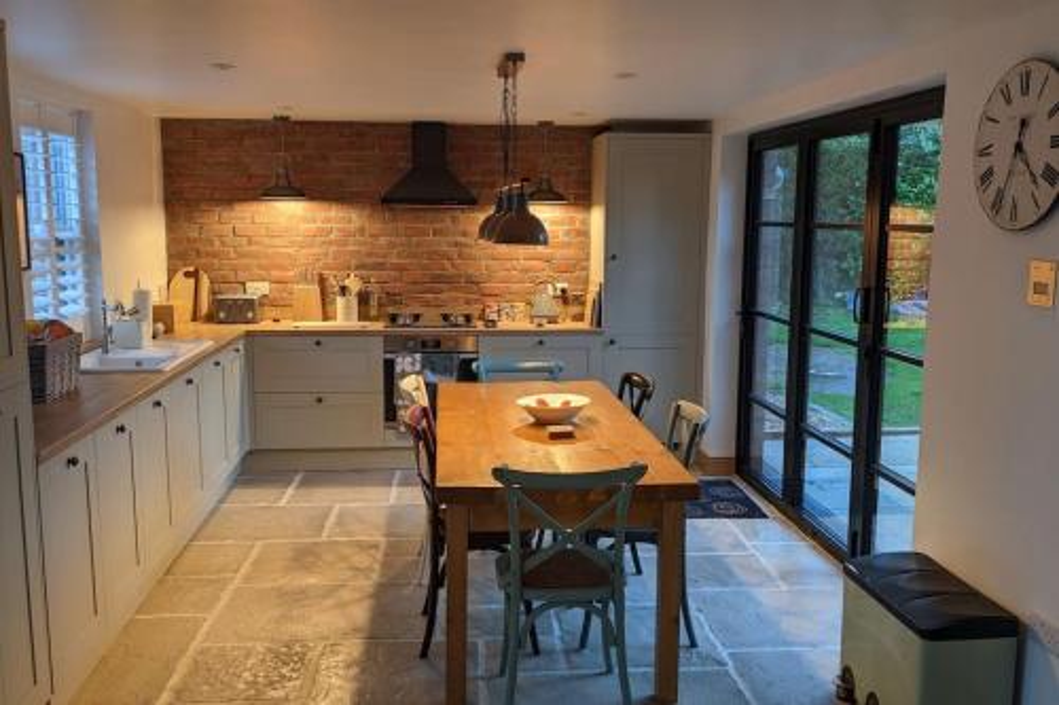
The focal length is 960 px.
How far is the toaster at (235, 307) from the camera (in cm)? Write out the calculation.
Edges: (212, 309), (259, 309)
Physical span: about 29.7 cm
Apparent span = 259 - 212 = 47 px
Depth = focal length * physical span / apparent span = 960 * 29.7 / 47 = 606.6 cm
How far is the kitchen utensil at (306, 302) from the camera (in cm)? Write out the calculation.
Edges: (308, 284), (308, 321)
Physical span: about 24.1 cm
Apparent span = 321 - 284 = 37 px
Depth = focal length * physical span / apparent span = 960 * 24.1 / 37 = 625.3 cm
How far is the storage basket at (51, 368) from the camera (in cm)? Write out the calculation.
Edges: (51, 338), (51, 400)
Physical span: about 23.3 cm
Apparent span = 400 - 338 = 62 px
Depth = focal length * physical span / apparent span = 960 * 23.3 / 62 = 360.8 cm
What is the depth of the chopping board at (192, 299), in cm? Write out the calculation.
Edges: (187, 266), (187, 324)
Physical span: about 36.7 cm
Apparent span = 324 - 266 = 58 px
Depth = focal length * physical span / apparent span = 960 * 36.7 / 58 = 607.4 cm
